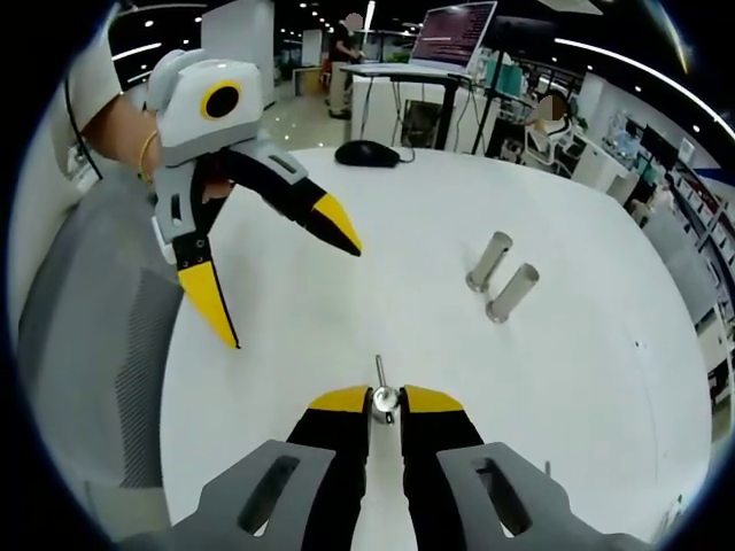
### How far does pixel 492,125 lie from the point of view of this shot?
Around 60.8 in.

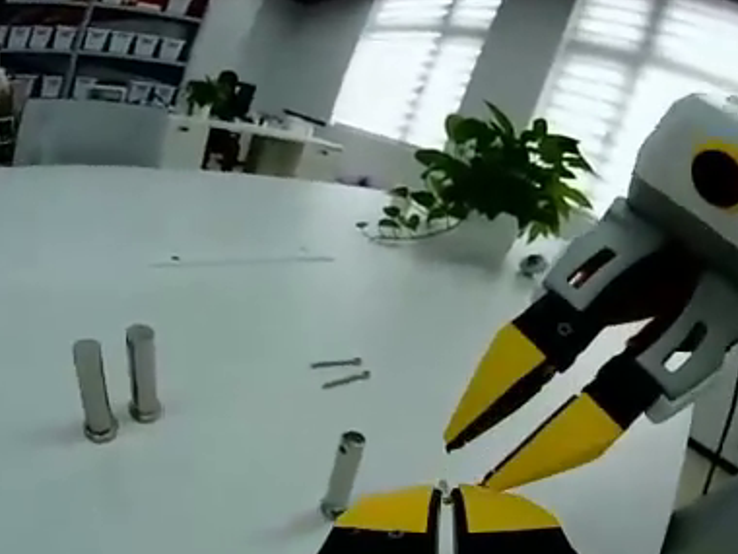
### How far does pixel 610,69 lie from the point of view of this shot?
Around 82.9 in.

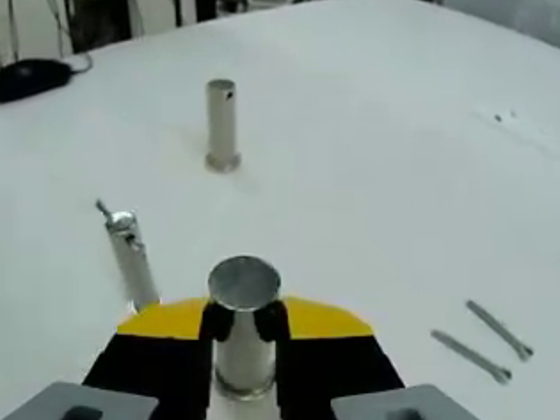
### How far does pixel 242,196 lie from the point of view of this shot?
Around 10.0 in.

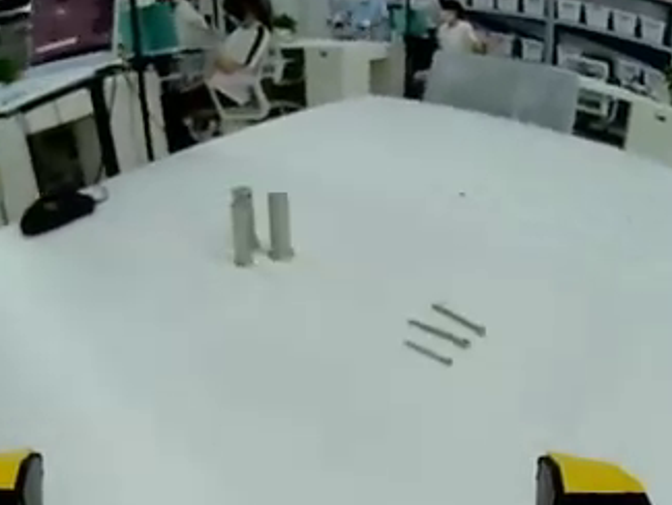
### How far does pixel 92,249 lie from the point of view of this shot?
Around 17.0 in.

